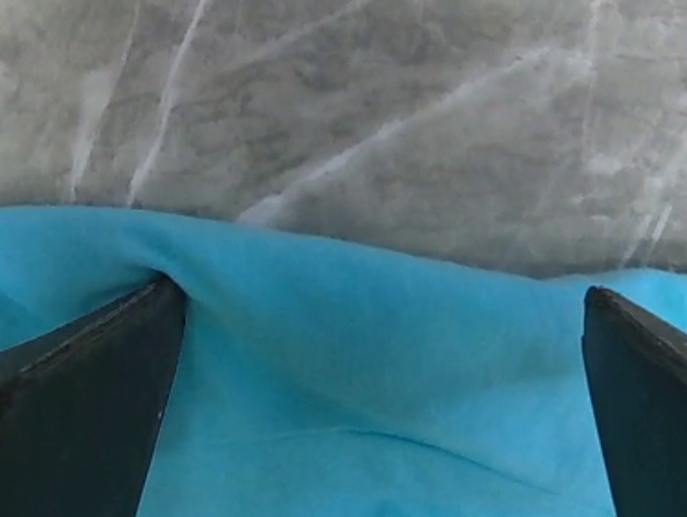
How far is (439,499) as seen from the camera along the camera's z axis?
18.8 centimetres

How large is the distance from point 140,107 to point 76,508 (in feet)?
0.253

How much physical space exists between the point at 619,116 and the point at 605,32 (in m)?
0.023

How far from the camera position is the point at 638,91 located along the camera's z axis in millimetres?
178

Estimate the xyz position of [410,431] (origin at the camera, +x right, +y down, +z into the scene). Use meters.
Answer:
(0.017, 0.042, 0.179)

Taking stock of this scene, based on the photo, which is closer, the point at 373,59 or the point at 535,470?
the point at 373,59

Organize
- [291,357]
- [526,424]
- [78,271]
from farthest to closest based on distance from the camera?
[526,424] > [291,357] > [78,271]

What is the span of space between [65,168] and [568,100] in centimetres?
11.7

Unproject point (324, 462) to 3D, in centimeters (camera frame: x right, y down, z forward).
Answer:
(-0.4, 4.9, 17.8)

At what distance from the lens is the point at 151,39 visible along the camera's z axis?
0.473 ft

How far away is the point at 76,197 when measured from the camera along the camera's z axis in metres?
0.151

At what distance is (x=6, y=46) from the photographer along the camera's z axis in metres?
0.138

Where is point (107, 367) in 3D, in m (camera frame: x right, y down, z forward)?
(-0.037, 0.017, 0.118)

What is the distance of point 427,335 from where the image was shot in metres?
0.173

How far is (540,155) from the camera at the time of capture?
177mm

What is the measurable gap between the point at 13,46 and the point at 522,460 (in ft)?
0.503

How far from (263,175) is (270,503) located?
78mm

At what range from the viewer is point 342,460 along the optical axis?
17.9 cm

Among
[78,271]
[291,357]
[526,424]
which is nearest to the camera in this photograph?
[78,271]

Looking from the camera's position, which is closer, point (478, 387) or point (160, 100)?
point (160, 100)

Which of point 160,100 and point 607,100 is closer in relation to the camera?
point 160,100

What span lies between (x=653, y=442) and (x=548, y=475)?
96mm

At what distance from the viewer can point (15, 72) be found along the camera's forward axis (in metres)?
0.140
